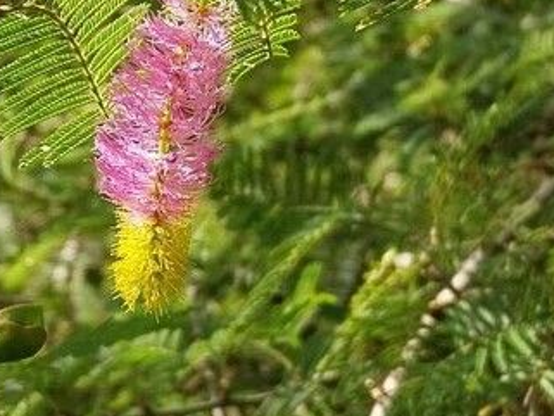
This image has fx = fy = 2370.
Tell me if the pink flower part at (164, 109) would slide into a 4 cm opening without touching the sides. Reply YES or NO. YES.
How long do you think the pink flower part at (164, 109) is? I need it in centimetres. 4
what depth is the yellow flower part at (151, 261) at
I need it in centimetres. 43
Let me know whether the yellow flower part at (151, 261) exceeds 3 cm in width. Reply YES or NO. NO.
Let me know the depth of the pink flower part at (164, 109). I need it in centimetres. 43
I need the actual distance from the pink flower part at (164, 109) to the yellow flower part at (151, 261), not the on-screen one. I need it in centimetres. 3
